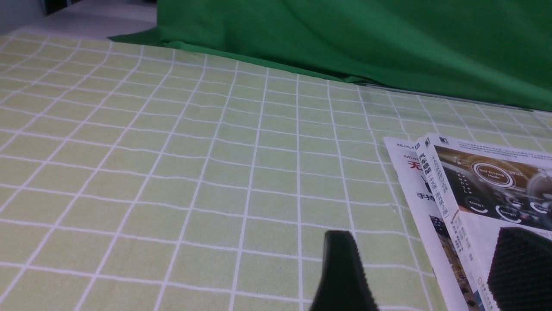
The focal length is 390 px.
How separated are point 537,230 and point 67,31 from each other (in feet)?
2.330

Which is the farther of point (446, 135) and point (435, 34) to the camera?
point (435, 34)

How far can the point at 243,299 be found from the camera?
0.281m

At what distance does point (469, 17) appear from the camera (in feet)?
1.887

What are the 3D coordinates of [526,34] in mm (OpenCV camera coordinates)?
(371, -187, 582)

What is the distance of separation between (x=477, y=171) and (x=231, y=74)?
15.03 inches

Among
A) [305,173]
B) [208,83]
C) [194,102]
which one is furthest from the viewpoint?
[208,83]

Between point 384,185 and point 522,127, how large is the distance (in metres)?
0.297

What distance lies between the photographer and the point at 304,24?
1.997 ft

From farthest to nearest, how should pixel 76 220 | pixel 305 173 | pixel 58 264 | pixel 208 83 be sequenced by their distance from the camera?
pixel 208 83 > pixel 305 173 > pixel 76 220 > pixel 58 264

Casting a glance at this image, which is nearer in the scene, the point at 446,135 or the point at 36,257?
the point at 36,257

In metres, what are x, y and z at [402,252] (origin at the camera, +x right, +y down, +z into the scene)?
(0.108, 0.079, 0.339)

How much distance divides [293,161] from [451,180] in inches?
6.37

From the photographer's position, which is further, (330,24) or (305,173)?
(330,24)

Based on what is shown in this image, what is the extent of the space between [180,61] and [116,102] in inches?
6.44

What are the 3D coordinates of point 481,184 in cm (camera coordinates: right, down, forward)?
(19.2, 2.3, 36.9)

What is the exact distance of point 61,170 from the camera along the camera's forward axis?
370mm

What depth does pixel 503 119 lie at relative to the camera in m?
0.593

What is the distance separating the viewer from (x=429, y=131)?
1.759 ft

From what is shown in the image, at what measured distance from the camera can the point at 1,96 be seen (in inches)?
18.36

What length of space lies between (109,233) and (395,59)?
19.28 inches

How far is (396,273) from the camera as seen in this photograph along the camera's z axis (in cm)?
31.9

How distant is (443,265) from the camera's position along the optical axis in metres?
0.328
